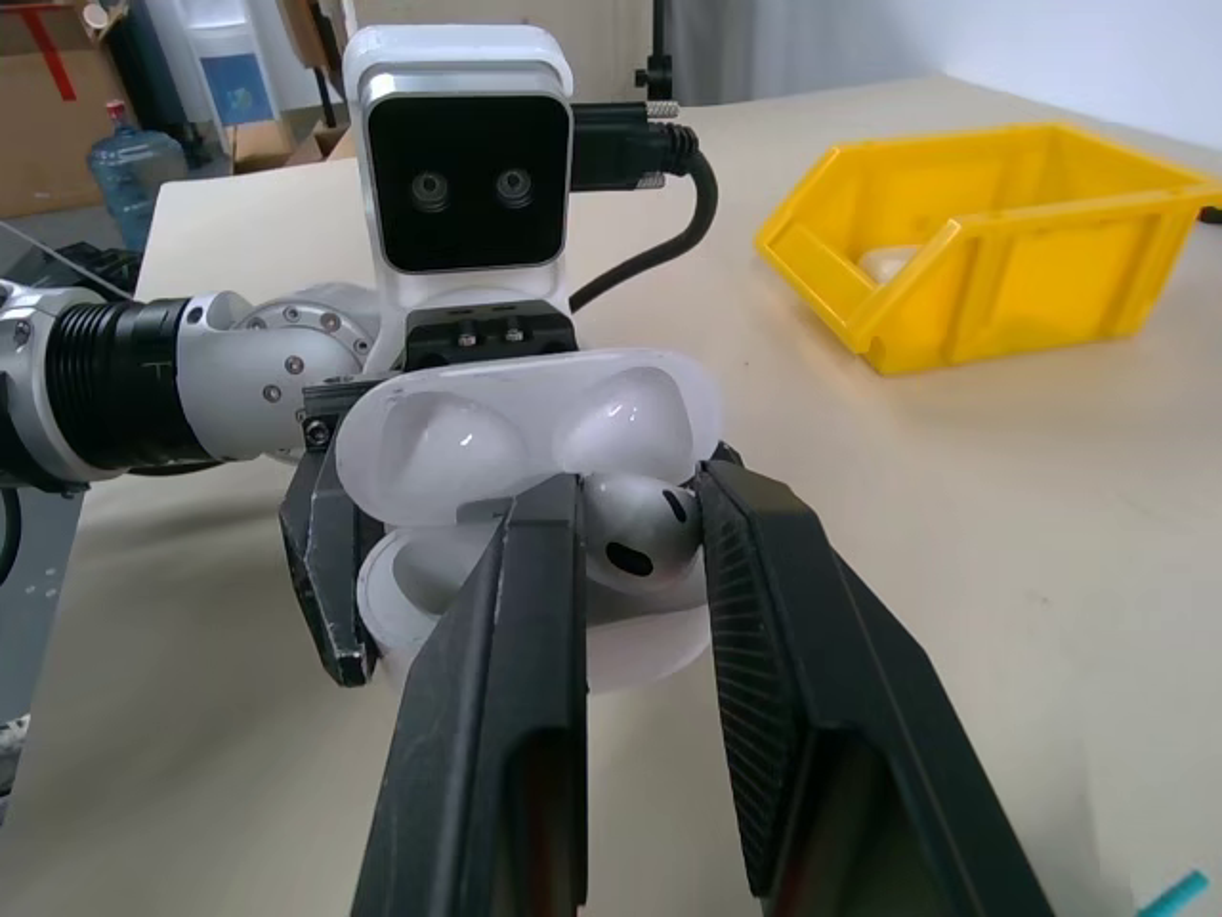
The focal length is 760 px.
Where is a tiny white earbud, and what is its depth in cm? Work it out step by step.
Position in the image: (642, 520)
Endpoints: (642, 476), (642, 591)
Span in the image = 591 − 476 = 115 px
True span ≈ 1.5 cm
Distance from the camera = focal length × true span / span in the image = 760 × 1.5 / 115 = 9.9 cm
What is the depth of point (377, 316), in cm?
24.1
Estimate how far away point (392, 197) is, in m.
0.155
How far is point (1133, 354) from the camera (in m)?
0.359
